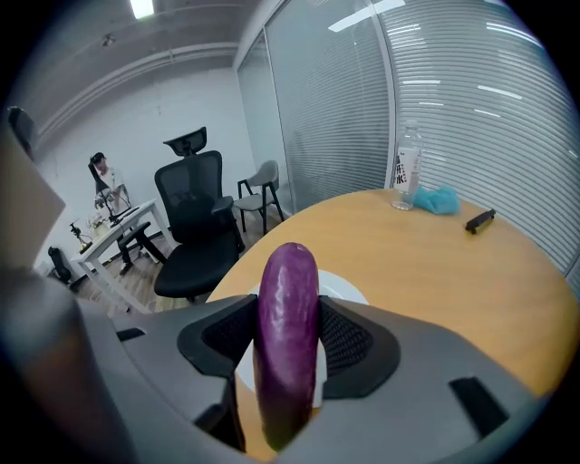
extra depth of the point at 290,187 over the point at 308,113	72 cm
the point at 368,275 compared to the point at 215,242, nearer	the point at 368,275
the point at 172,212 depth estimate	80 cm
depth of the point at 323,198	120 cm
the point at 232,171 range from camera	220 cm
